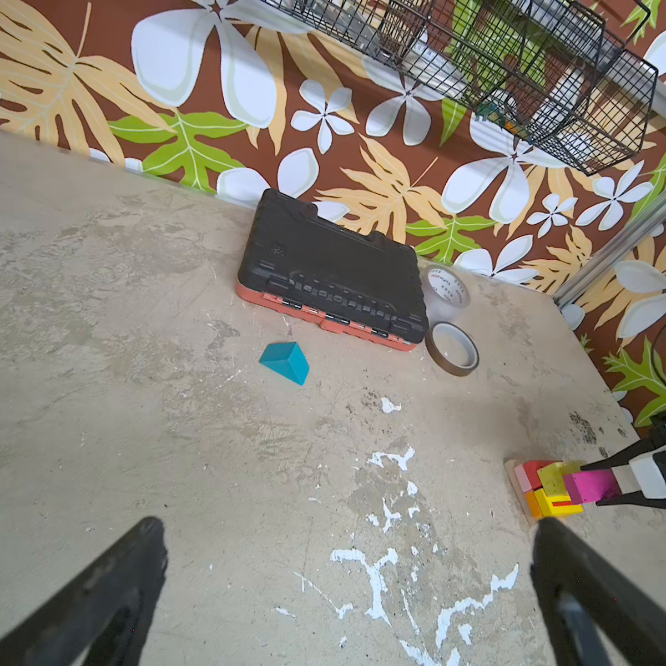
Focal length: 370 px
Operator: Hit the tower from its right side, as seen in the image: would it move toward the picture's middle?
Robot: Yes.
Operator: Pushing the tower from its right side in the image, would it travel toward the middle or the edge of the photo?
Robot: The middle.
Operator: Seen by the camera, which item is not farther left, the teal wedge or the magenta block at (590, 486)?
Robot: The magenta block.
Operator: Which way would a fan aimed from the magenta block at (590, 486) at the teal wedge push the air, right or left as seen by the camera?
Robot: Left.
